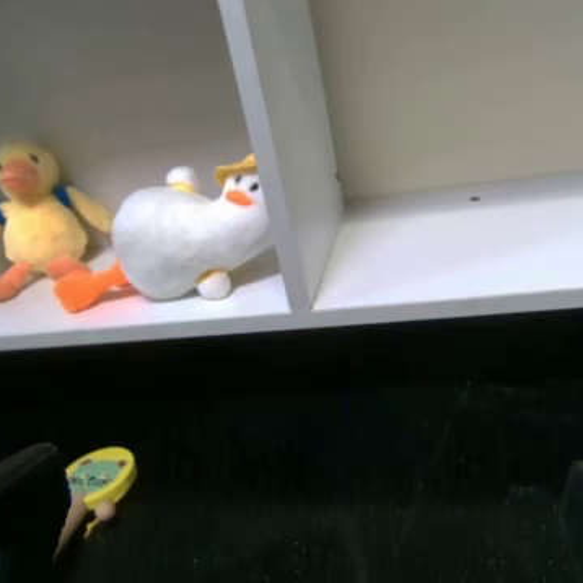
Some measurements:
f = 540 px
In order to be centred horizontally, the white goose at pixel [184, 236] would have to be shifted to the right.
From the camera's view, the hand is located, with respect to the yellow duck at pixel [31, 217], on the right.
